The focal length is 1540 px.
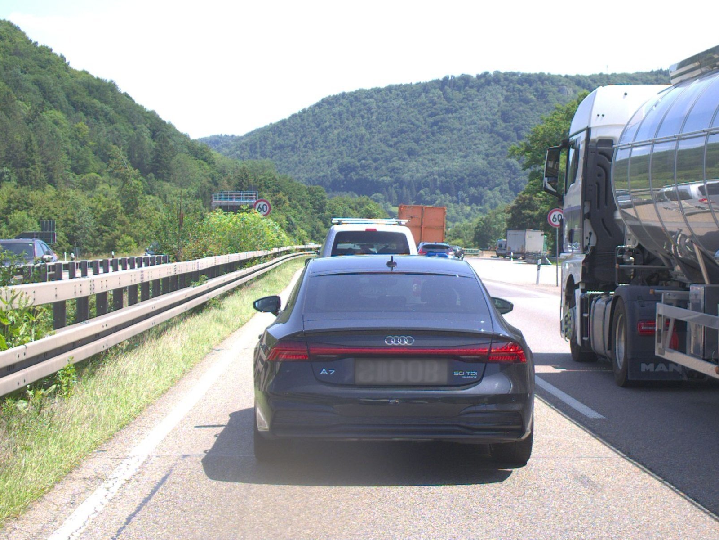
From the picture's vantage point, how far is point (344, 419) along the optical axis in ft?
30.2

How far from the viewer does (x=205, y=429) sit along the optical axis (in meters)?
12.4

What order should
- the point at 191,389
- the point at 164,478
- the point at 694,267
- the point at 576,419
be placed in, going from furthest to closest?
the point at 694,267 → the point at 191,389 → the point at 576,419 → the point at 164,478

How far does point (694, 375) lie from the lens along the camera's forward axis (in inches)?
617

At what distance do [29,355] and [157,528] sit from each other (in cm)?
324

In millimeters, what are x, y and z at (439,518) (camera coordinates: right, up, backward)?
(444, -1367, -8531)

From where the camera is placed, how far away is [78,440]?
1058 cm

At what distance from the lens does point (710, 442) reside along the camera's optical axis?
12047mm

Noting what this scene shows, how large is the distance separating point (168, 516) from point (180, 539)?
24.1 inches

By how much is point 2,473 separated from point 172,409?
17.0ft

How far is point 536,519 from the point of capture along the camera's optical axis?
8.62 meters

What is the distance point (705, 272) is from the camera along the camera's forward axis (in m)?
16.3

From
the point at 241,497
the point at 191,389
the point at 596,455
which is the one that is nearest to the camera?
the point at 241,497

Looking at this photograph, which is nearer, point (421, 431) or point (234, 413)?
point (421, 431)

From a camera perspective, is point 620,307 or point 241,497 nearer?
point 241,497

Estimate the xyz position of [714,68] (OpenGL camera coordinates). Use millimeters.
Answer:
(3780, 2126, -16376)

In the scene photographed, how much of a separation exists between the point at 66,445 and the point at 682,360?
7.43 meters

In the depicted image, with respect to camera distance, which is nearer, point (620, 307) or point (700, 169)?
point (700, 169)

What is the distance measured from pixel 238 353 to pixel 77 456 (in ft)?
33.2

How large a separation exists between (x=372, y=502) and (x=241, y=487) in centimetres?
95

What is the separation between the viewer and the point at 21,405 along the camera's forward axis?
9.75m

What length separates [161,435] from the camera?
39.3 ft

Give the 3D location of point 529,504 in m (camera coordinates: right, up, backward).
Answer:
(0.98, -1.34, -8.89)
